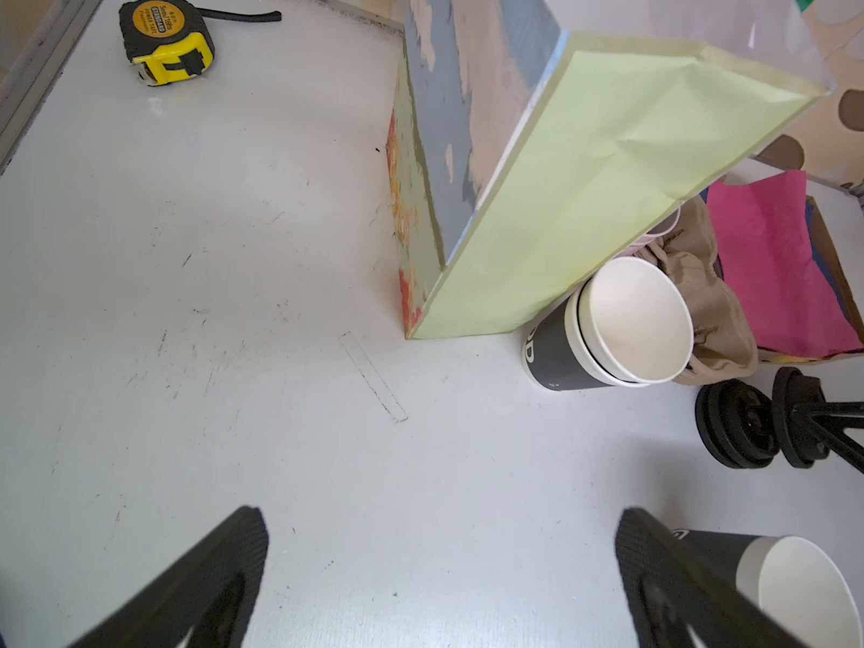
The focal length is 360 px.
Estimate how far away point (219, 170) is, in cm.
33.6
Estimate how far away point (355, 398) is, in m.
0.31
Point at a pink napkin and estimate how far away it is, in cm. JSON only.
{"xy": [777, 282], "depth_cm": 42.1}
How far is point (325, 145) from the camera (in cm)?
37.4
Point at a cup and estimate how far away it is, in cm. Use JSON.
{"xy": [633, 311], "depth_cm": 26.6}
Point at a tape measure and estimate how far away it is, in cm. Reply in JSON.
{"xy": [169, 46], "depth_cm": 32.4}
